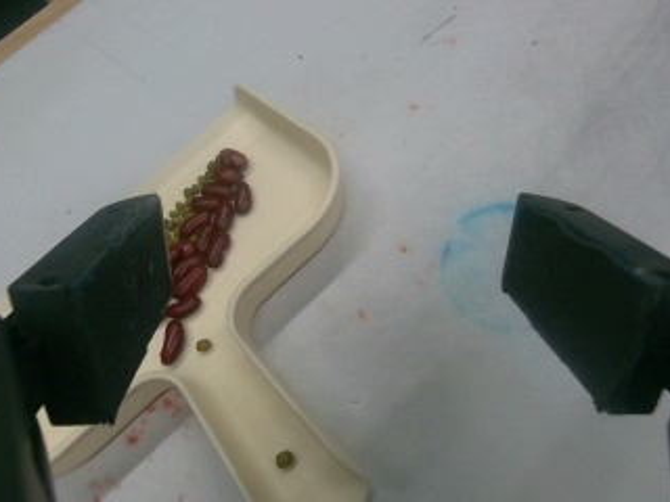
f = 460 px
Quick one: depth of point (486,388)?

13.8 cm

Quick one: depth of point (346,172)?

19.5 cm

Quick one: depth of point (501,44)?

20.9 cm

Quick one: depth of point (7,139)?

28.3 cm

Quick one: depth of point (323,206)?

17.0 cm

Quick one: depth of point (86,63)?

30.4 cm

